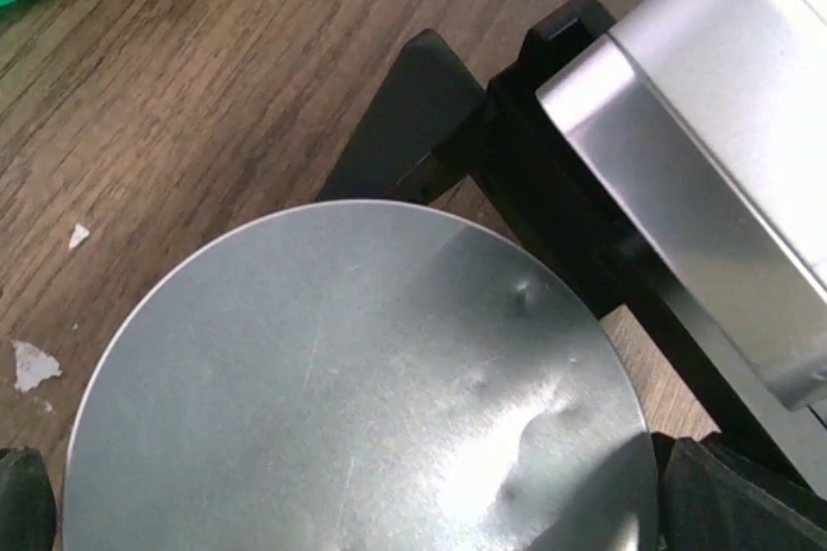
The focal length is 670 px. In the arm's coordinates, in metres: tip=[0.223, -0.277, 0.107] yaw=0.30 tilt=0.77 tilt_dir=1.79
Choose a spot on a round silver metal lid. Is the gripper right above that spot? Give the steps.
Round silver metal lid: pixel (359, 431)
Going straight down, the gripper lands at: (356, 485)
Gap right in the picture ≈ 0.000 m
Gap up in the picture ≈ 0.007 m
Picture right, in the arm's axes = (cos(yaw), sin(yaw)) = (cos(0.30), sin(0.30)) = (0.955, 0.296)
Picture up, in the arm's axes = (-sin(yaw), cos(yaw)) = (-0.296, 0.955)
Move = gap right · picture right + gap up · picture up = 0.000 · (0.955, 0.296) + 0.007 · (-0.296, 0.955) = (-0.002, 0.007) m
Target = tip + move = (0.223, -0.277) + (-0.002, 0.007) = (0.221, -0.270) m
Length of the move = √((-0.002)² + 0.007²) = 0.007 m
Lined up (within 0.02 m)? 0.007 < 0.02, so yes
